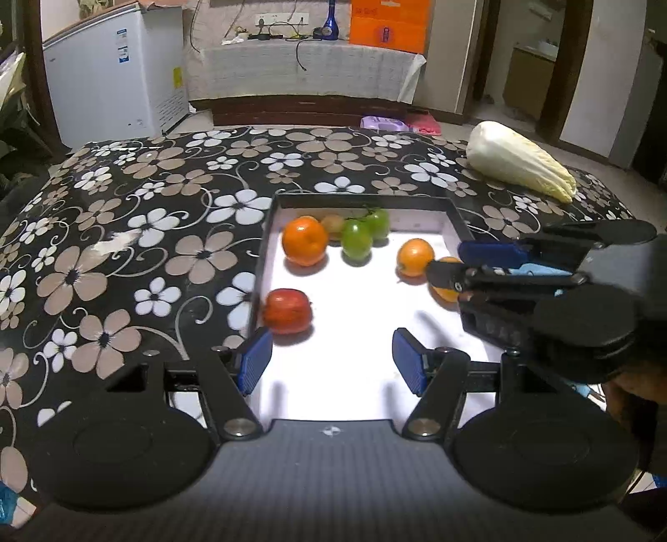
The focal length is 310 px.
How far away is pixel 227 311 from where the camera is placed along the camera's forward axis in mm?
233

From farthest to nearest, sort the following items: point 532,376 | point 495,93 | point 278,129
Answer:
point 495,93, point 278,129, point 532,376

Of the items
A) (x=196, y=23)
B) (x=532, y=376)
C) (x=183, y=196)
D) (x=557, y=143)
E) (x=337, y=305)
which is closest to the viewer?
(x=532, y=376)

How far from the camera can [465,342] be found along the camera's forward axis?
0.720 feet

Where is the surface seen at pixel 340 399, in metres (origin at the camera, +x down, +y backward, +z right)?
(0.088, -0.187, 0.005)

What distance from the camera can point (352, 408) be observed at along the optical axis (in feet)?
0.598

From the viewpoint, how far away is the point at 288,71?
1444mm

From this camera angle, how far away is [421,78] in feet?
5.842

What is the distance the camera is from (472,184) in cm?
40.7

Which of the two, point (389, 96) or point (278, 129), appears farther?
point (389, 96)

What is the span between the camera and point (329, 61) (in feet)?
4.590

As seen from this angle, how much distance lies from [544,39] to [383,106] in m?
2.647

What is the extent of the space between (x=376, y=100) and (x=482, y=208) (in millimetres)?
1466

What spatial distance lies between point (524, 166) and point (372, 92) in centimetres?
140.4

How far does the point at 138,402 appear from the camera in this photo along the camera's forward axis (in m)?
0.061

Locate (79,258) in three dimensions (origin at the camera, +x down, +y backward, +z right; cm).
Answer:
(-0.4, -25.8, -27.7)

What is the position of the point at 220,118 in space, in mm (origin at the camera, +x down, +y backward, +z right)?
(-862, -1642, -671)

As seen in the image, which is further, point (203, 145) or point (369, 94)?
point (369, 94)

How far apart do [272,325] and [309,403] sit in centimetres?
5.7

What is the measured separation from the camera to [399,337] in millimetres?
130

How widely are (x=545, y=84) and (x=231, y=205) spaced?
10.301 feet

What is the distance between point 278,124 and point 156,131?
729 mm

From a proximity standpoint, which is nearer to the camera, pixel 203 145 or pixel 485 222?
pixel 485 222
